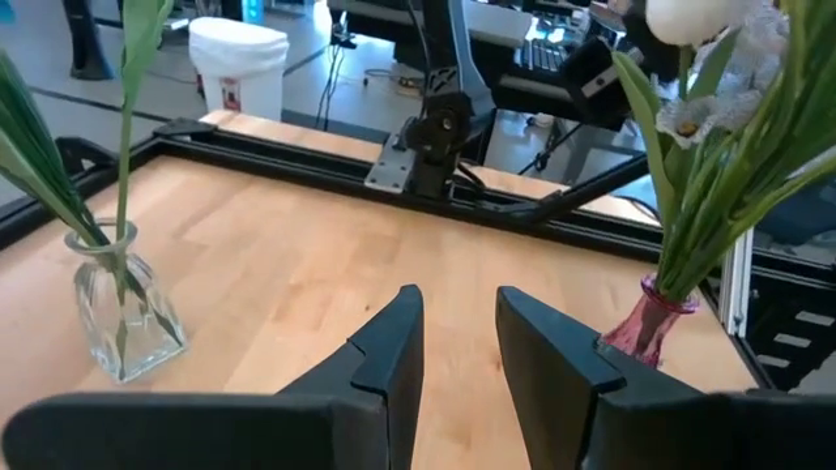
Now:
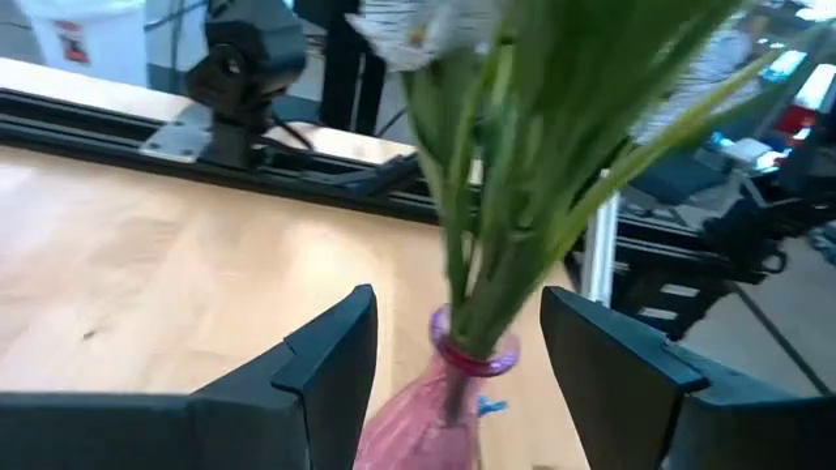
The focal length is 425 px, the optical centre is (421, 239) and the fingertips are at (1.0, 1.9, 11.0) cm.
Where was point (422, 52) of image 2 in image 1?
[690, 140]
